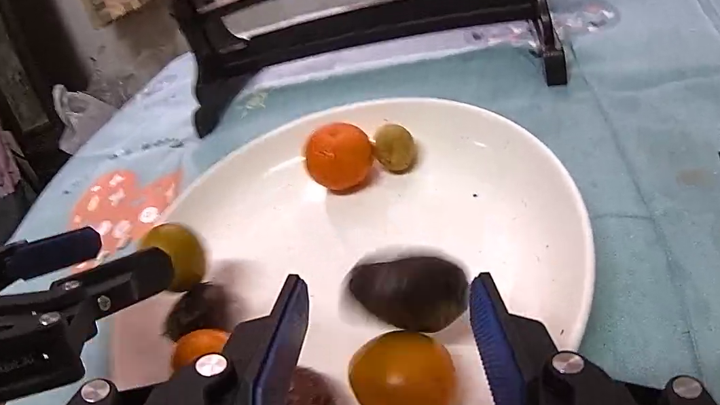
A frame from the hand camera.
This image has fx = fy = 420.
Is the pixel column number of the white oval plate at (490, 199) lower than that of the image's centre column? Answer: no
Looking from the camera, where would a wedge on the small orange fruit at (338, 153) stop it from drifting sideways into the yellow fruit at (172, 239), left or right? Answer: left
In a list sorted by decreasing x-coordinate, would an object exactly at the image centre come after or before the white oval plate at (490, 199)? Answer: after
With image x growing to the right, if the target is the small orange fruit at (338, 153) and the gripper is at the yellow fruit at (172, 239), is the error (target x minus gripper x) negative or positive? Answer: positive
